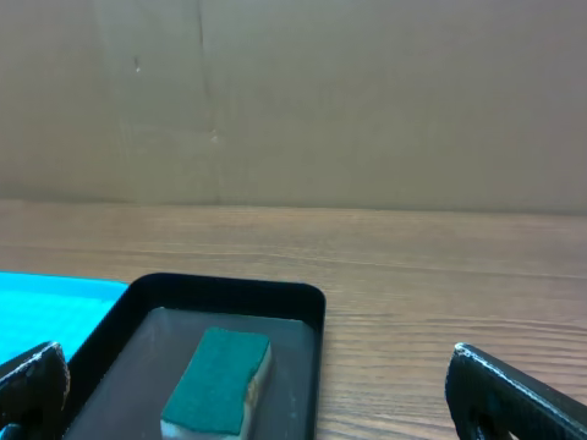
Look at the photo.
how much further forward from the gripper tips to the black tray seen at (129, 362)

The gripper's remaining advance to be level with the black tray is 18.9cm.

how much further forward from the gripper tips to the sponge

The gripper's remaining advance to be level with the sponge is 11.9cm.

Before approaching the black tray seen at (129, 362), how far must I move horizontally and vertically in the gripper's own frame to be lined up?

The sideways and vertical offset from the gripper's axis to the black tray seen at (129, 362) is 11.1cm left and 18.6cm down.

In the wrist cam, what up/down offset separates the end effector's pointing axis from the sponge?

The vertical component of the sponge's offset from the gripper axis, in the wrist image, is 15.3cm down.

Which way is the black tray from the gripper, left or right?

With the gripper as reference, the black tray sits to the left.

